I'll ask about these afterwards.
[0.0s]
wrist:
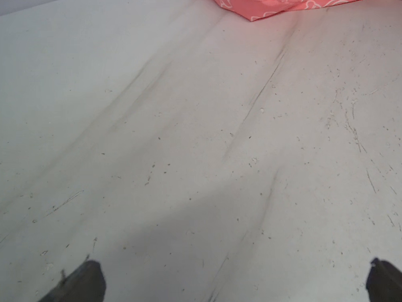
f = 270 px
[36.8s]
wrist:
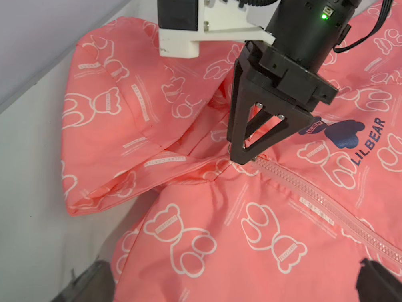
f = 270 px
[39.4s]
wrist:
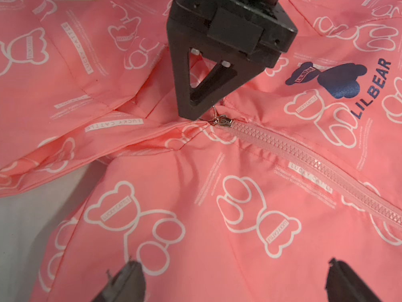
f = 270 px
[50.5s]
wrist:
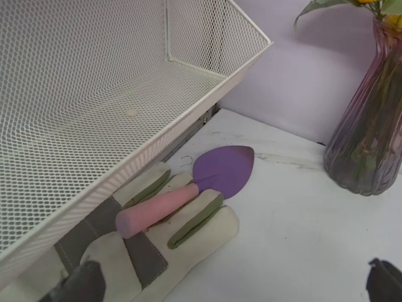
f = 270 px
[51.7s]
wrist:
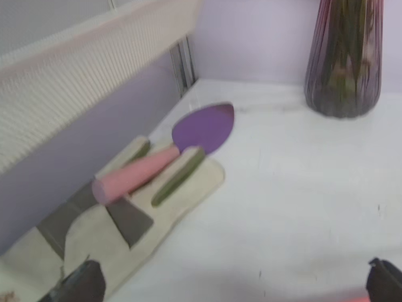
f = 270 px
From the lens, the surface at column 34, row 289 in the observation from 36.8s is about 26.8 cm away.
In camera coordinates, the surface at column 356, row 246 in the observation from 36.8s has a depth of 25.8 cm.
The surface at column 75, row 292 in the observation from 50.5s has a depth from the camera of 8.7 cm.
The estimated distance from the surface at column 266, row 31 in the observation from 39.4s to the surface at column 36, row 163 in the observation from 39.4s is 18.2 cm.
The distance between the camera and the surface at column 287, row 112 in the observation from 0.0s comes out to 26.5 cm.
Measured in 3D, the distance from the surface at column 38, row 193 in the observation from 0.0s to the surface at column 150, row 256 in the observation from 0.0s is 11.1 cm.
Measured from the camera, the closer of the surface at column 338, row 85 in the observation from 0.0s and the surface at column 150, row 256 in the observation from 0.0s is the surface at column 150, row 256 in the observation from 0.0s.
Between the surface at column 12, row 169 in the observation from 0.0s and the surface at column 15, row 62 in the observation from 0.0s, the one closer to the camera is the surface at column 12, row 169 in the observation from 0.0s.
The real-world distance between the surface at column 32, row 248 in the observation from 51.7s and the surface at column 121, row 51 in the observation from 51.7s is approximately 21.9 cm.
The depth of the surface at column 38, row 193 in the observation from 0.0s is 25.2 cm.
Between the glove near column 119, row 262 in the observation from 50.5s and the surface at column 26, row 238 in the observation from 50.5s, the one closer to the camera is the surface at column 26, row 238 in the observation from 50.5s.
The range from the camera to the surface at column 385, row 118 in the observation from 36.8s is 29.9 cm.
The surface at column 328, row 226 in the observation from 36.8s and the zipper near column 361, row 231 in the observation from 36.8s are 3.6 cm apart.
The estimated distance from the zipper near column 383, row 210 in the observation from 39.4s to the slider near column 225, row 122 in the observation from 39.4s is 14.8 cm.
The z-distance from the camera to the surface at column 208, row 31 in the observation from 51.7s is 48.4 cm.
